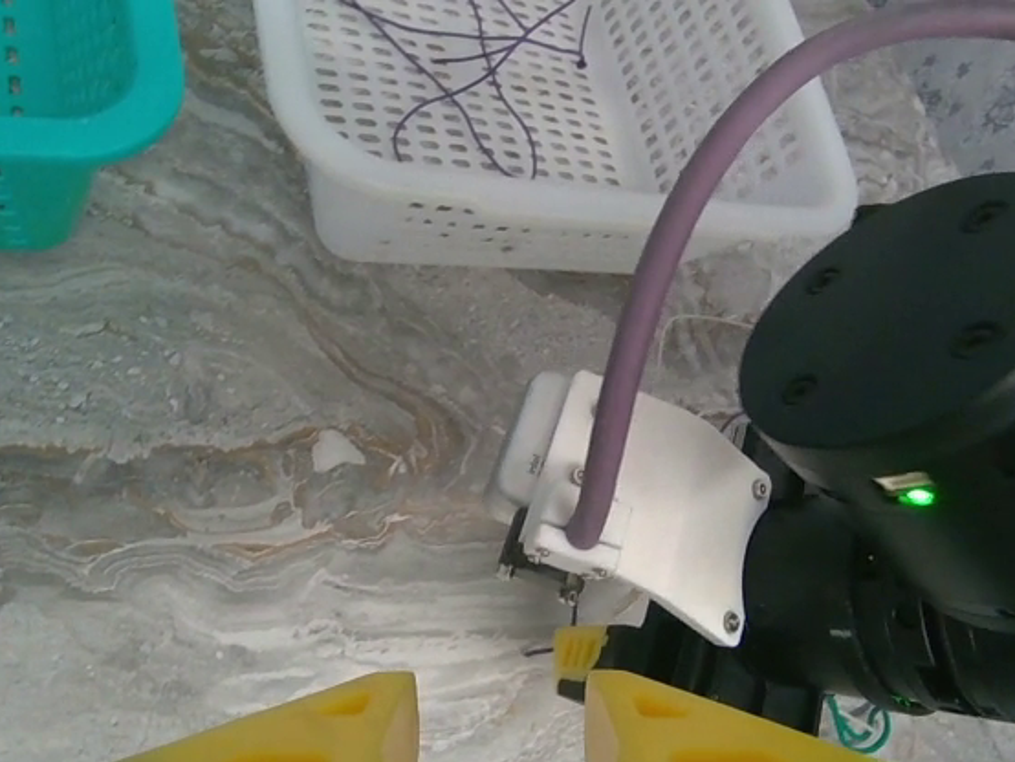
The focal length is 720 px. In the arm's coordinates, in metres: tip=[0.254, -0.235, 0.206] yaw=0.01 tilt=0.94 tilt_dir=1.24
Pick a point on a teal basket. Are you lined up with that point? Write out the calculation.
Teal basket: at (6, 165)
Going straight down, the gripper lands at: (279, 739)
Gap right in the picture ≈ -0.100 m
Gap up in the picture ≈ 0.133 m
Picture right, in the arm's axes = (cos(yaw), sin(yaw)) = (cos(0.01), sin(0.01)) = (1.000, 0.010)
Picture up, in the arm's axes = (-sin(yaw), cos(yaw)) = (-0.010, 1.000)
Move = gap right × picture right + gap up × picture up = -0.100 × (1.000, 0.010) + 0.133 × (-0.010, 1.000) = (-0.101, 0.132) m
Goal = tip + move = (0.254, -0.235) + (-0.101, 0.132) = (0.153, -0.103) m
Distance to move = √((-0.101)² + 0.132²) = 0.166 m
Lined up (within 0.02 m)? 0.166 ≥ 0.02, so no
